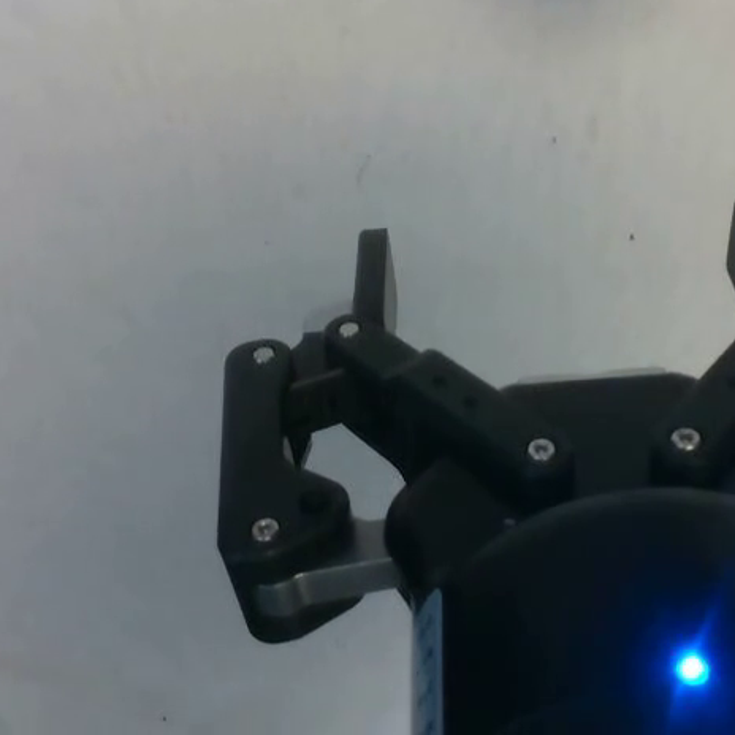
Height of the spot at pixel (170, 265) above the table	0.0 inches.
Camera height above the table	15.8 inches.
